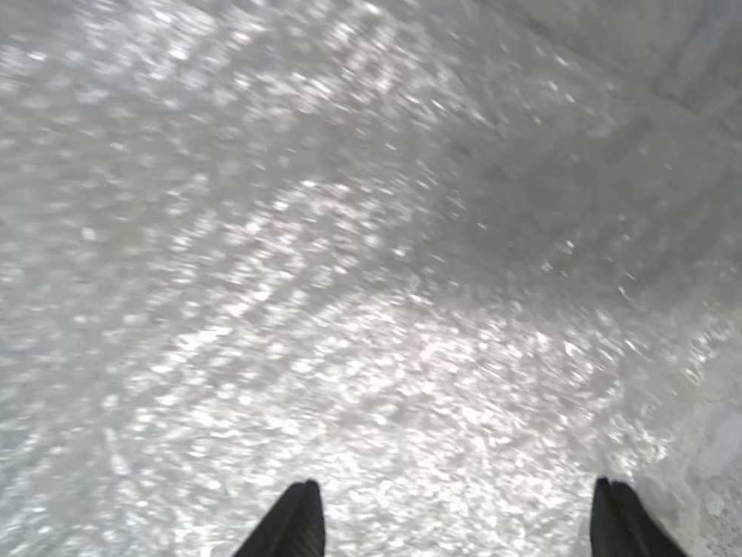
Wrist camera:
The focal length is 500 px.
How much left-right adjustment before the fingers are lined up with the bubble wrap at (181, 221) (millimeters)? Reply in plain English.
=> Centering the tool tip on the bubble wrap at (181, 221) calls for a sideways translation of 88mm left.
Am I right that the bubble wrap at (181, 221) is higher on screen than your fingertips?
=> Yes.
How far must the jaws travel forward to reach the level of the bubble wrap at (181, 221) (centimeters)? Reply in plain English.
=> The gripper's remaining advance to be level with the bubble wrap at (181, 221) is 8.8cm.
